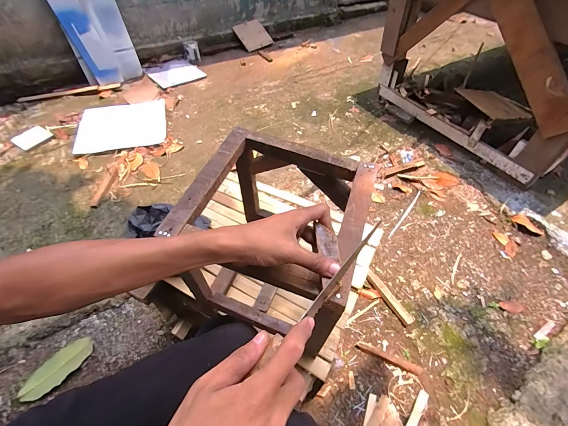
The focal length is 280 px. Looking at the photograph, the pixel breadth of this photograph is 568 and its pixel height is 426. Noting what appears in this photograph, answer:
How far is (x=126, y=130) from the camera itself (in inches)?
65.11

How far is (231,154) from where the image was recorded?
1.468 ft

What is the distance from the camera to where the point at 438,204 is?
4.280 ft

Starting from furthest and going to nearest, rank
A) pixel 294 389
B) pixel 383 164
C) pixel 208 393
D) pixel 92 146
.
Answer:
pixel 92 146
pixel 383 164
pixel 294 389
pixel 208 393

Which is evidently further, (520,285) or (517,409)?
(520,285)

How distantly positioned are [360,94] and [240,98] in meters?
0.77

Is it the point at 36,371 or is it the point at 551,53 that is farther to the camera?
the point at 551,53

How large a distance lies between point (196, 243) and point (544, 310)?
1.26 meters

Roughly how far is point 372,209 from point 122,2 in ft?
6.51

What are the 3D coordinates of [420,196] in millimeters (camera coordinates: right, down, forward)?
(636, -78, 1332)

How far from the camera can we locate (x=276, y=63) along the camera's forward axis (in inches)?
84.12

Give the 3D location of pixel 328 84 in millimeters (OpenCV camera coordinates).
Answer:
(298, -868, 1926)

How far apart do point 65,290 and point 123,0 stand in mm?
2192

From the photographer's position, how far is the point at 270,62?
2.13m

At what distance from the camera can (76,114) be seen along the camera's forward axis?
1570mm

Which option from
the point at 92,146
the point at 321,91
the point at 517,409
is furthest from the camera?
the point at 321,91

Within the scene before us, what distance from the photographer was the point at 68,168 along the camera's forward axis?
4.358 ft

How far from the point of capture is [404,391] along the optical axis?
33.05 inches

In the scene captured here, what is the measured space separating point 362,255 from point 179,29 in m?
2.23

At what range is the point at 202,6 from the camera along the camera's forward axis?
2038 millimetres

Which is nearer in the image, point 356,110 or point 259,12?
point 356,110

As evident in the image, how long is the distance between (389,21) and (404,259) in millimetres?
1276

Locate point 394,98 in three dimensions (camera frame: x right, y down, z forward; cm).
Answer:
(65.8, -68.2, 169.7)
